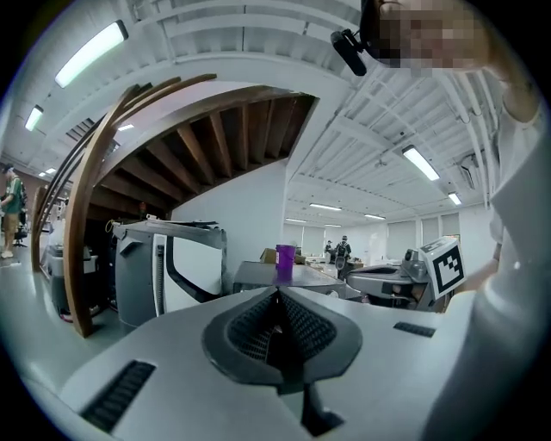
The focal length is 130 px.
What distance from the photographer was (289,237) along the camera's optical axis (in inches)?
221.53

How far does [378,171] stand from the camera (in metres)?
2.133

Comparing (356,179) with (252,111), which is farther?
(356,179)

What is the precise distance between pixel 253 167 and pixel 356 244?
5.962 meters

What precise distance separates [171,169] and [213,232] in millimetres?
899

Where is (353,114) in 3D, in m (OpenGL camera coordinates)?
(0.978, 1.322, -1.183)

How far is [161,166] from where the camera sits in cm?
97.8

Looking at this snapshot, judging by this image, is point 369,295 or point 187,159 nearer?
point 369,295

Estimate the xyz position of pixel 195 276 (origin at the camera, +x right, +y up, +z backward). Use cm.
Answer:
(-43.1, -30.1, -61.3)

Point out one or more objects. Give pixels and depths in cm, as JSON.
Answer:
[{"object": "purple cup", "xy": [285, 261], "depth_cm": 94.8}, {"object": "wooden staircase", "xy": [173, 130], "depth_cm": 69.7}]

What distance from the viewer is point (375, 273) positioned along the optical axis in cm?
18.6

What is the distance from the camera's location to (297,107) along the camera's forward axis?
119.8 cm

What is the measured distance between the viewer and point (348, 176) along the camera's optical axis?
2.576m

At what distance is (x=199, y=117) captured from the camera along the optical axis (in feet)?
2.410

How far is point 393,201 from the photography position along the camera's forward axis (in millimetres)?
3177

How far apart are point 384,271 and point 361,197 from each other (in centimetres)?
400.6

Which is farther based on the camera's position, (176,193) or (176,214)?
(176,214)

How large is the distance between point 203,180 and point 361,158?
103.26 inches
